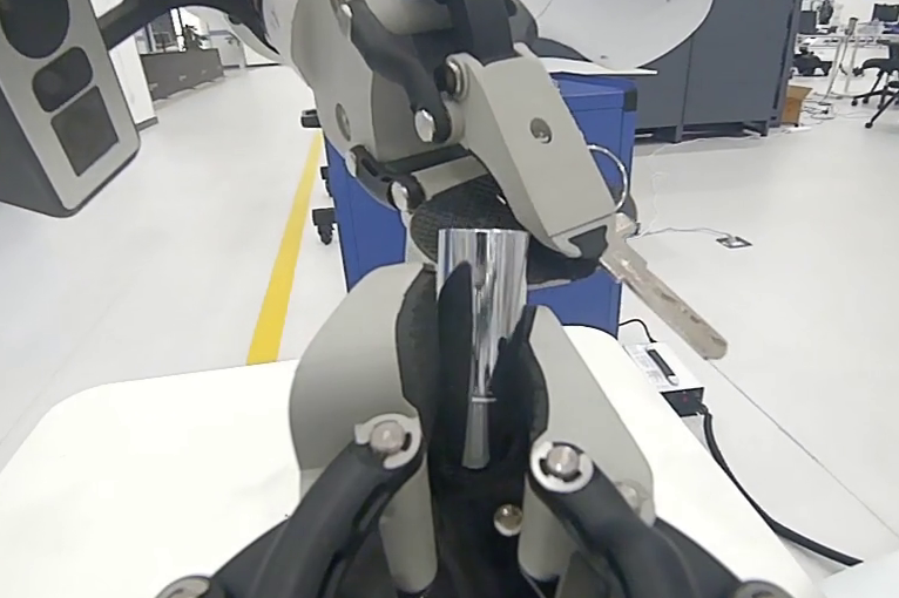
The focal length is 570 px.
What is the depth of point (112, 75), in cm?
13.8
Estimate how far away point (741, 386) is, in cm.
167.4
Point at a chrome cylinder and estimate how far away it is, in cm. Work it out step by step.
Position in the image: (480, 323)
Opposite edges: (477, 468), (483, 229)
Apparent size = √((483 - 477)² + (468 - 229)²) = 239 px
Actual size ≈ 4.9 cm
Distance = focal length × actual size / apparent size = 570 × 4.9 / 239 = 11.7 cm
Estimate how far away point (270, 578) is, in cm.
6.9
